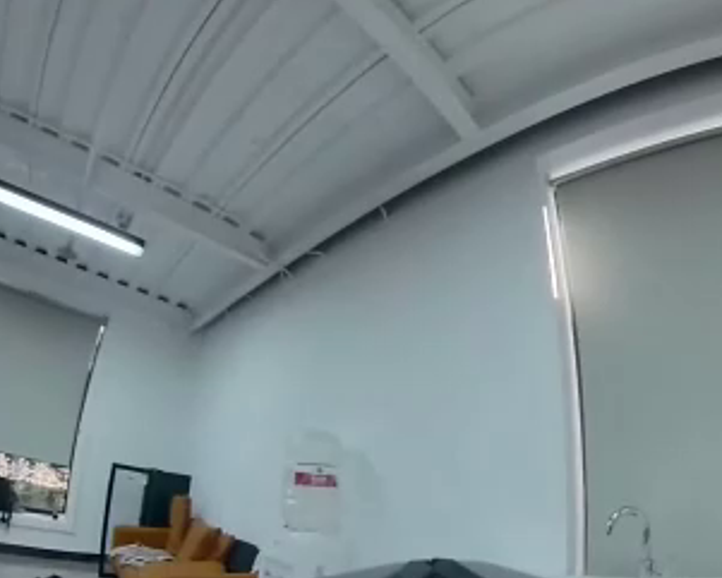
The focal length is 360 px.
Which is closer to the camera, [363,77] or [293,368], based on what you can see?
[363,77]

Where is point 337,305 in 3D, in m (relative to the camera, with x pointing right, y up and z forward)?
(-0.149, -0.101, 2.270)

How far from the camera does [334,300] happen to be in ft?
7.601

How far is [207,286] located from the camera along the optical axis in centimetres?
373.7

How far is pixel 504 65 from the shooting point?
155.6 cm

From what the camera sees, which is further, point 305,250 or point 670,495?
point 305,250

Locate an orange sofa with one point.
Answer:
(181, 560)

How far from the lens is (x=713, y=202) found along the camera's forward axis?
104.8cm

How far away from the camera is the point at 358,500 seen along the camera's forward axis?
1446mm

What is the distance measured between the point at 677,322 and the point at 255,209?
2596mm

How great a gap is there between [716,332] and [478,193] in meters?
1.245

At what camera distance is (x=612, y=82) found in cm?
129.9

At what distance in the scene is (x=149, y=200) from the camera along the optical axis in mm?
2472

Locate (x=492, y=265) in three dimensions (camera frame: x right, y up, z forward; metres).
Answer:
(0.556, 0.118, 1.504)

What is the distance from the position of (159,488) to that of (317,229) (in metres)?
2.731

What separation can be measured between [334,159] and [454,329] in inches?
52.11

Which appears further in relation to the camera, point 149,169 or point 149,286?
point 149,286

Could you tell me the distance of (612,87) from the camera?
1.319m
